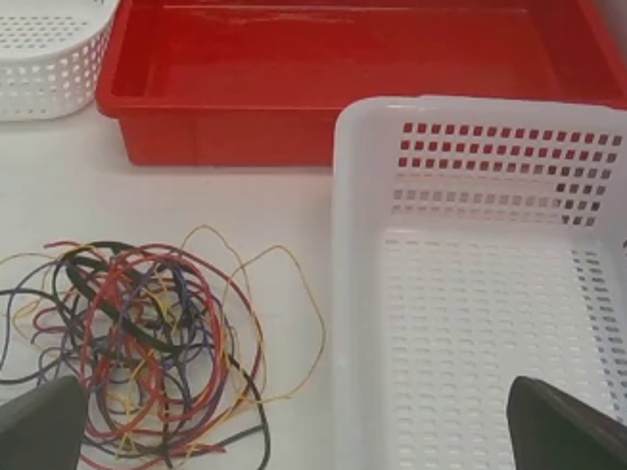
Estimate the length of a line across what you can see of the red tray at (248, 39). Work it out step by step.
Actual span ≈ 44.1 cm
Edge pixels: (108, 48), (614, 48)
Span in the image = 614 − 108 = 506 px
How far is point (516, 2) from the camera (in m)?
0.825
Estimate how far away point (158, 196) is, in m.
0.644
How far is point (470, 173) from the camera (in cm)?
58.6
